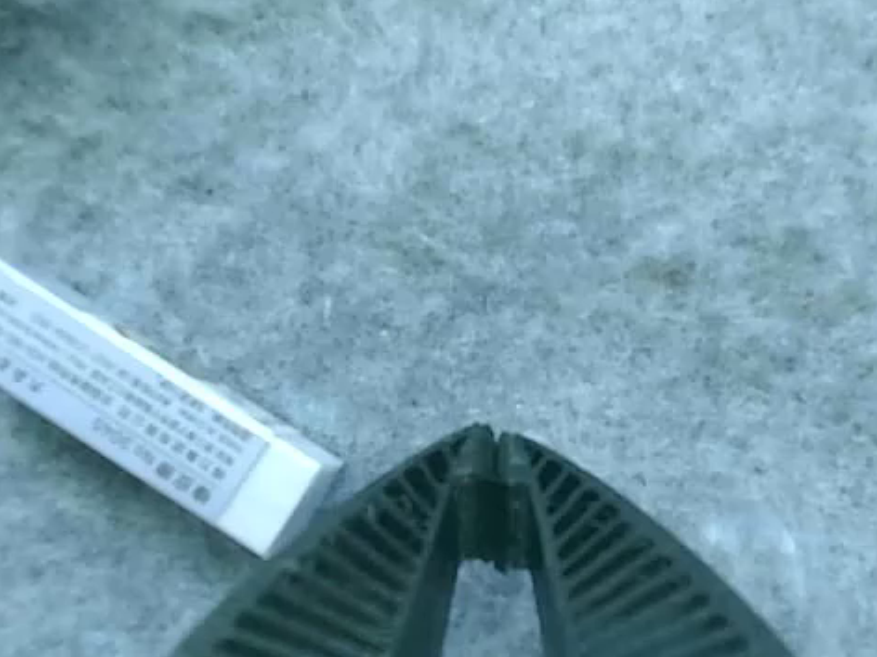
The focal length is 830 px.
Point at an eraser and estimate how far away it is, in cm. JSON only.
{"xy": [138, 407], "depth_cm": 12.1}
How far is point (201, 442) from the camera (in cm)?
12.0
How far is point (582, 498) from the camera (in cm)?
10.9
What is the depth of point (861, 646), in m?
0.131
